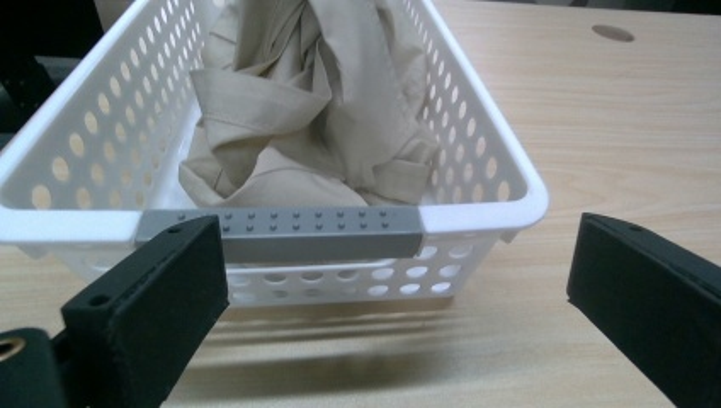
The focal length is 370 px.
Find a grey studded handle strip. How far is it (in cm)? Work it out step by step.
Position in the image: (318, 232)
Endpoints: (278, 207), (279, 260)
Size in pixels = sqrt((279 - 278)^2 + (260 - 207)^2) = 53 px
Actual size: about 1.6 cm
Depth = focal length * actual size / size in pixels = 370 * 1.6 / 53 = 11.2 cm
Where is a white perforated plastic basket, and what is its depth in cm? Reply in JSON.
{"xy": [500, 162], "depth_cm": 14.3}
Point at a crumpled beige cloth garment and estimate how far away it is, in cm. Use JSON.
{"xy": [313, 102], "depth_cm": 13.7}
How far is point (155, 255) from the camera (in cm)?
6.9
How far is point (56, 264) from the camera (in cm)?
17.1
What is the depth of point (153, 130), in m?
0.204
